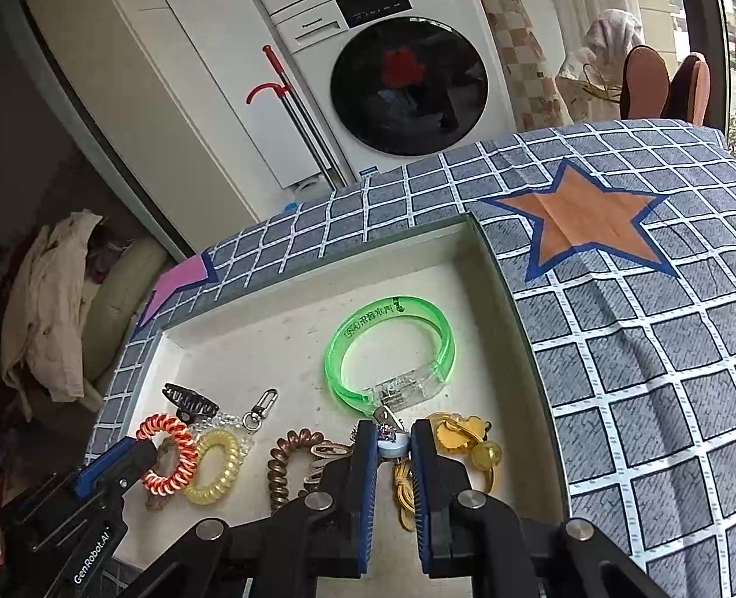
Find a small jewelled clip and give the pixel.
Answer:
(389, 439)

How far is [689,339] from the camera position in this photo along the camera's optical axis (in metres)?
0.132

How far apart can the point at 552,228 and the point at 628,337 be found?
0.343 ft

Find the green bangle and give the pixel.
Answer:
(395, 353)

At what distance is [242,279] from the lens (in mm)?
355

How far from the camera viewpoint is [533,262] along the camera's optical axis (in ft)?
0.701

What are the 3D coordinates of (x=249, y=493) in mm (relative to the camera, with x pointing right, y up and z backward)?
(-72, -111, -177)

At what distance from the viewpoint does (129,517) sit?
0.192 meters

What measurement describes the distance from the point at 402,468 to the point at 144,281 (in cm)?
106.2

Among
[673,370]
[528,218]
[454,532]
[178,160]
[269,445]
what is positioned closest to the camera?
[454,532]

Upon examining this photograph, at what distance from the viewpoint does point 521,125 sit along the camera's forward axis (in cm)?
109.7

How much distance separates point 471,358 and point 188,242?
109.8 cm

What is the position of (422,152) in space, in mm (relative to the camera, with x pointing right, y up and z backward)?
(179, 507, -1143)

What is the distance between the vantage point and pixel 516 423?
5.76 inches

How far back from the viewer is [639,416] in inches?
4.84

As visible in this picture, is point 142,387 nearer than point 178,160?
Yes

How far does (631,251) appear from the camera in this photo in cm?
18.6

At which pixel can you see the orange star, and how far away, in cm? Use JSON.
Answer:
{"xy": [580, 220], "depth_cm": 22.3}

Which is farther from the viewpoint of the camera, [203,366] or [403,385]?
[203,366]

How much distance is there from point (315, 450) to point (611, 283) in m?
0.194
